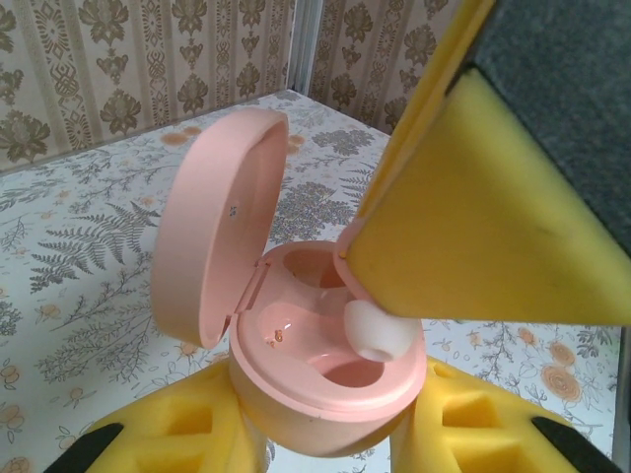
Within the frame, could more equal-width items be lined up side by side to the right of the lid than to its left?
Yes
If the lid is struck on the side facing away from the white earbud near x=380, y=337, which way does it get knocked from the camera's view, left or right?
Right
